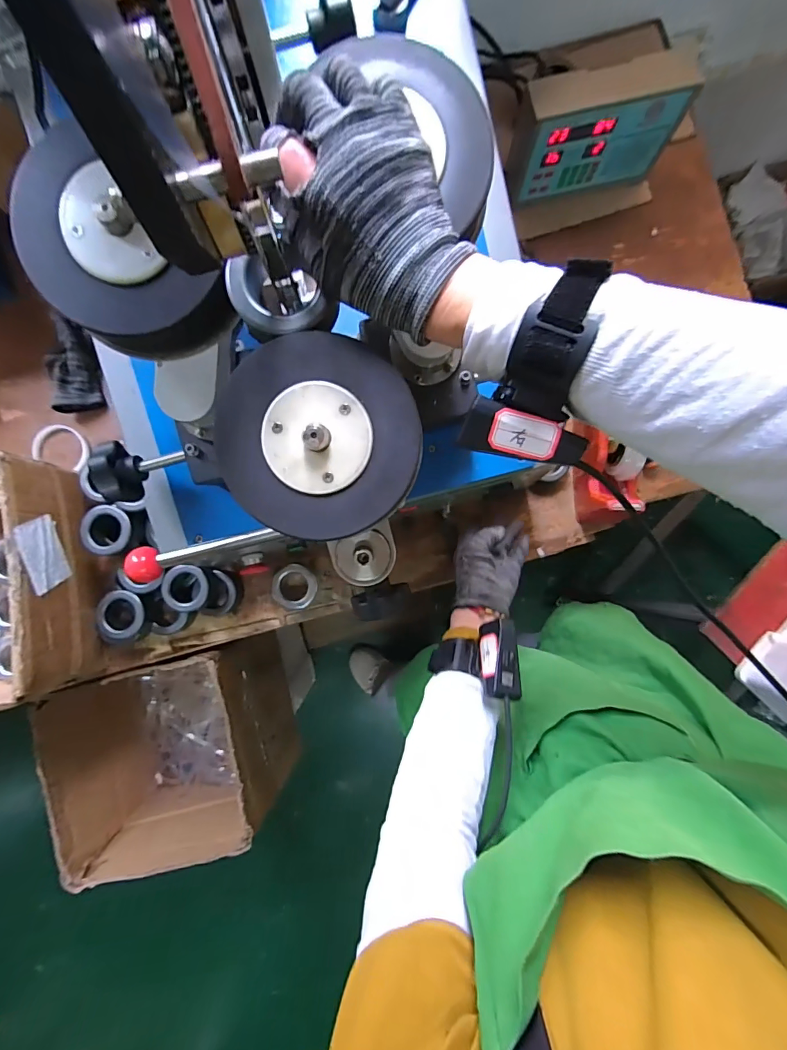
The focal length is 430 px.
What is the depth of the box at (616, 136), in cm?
63.3
